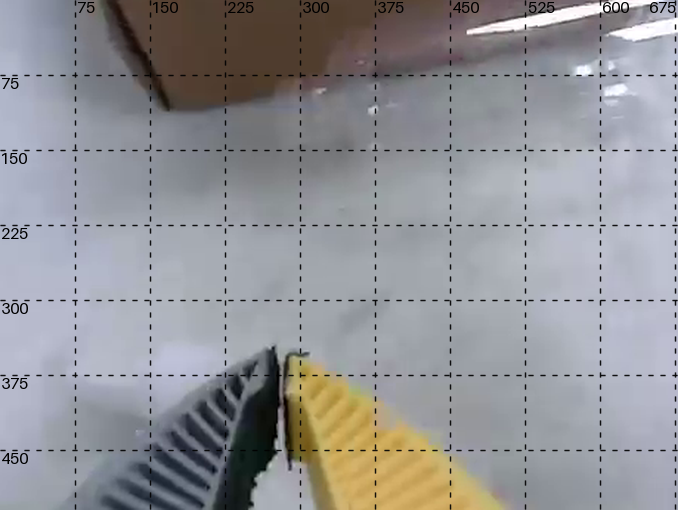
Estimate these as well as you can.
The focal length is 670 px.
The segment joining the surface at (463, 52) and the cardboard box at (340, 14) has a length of 47 millimeters.
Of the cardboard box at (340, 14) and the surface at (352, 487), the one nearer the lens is the surface at (352, 487).
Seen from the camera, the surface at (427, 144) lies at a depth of 207 millimeters.
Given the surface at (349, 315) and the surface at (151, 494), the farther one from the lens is the surface at (349, 315).
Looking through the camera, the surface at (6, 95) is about 224 millimeters away.
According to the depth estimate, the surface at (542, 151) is 204 millimeters from the camera.
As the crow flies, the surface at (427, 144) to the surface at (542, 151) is 35 millimeters.
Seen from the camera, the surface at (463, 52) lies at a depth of 219 millimeters.
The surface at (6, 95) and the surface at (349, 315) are 140 millimeters apart.
